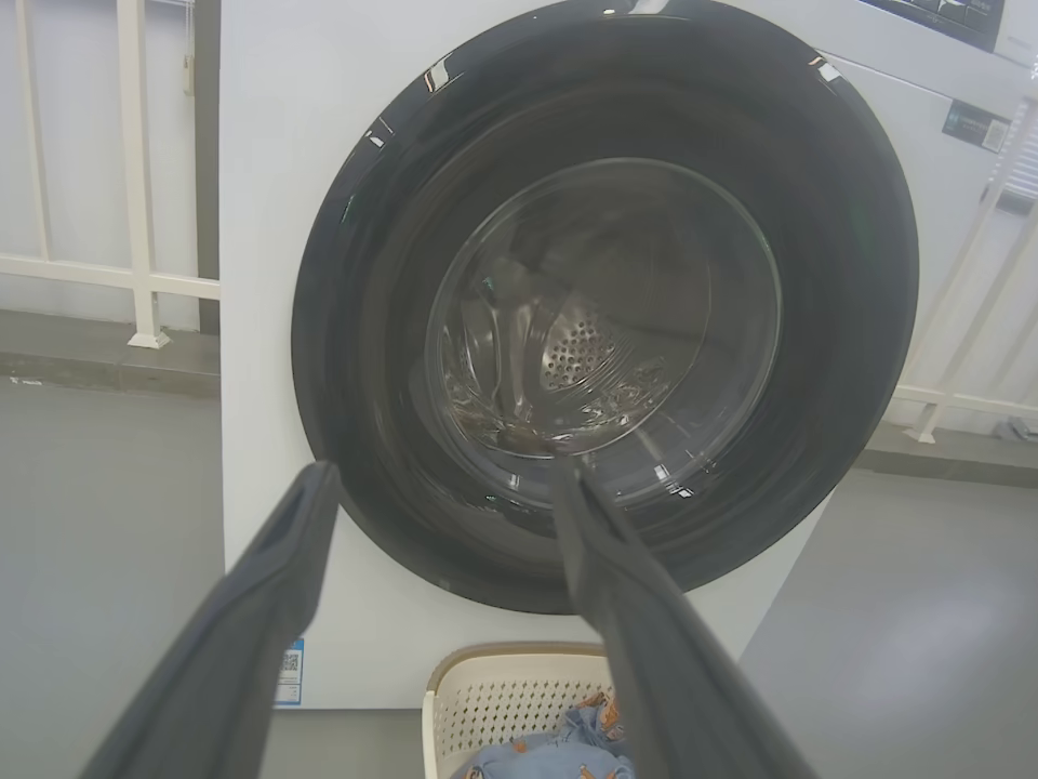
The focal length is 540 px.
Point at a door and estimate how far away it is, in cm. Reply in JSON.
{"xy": [373, 326], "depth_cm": 37.9}
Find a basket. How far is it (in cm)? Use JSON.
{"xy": [481, 694], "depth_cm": 54.0}
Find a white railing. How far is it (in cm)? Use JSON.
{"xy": [135, 218], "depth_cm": 103.5}
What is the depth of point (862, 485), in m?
1.37
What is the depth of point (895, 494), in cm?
133.4
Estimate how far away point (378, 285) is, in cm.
36.5
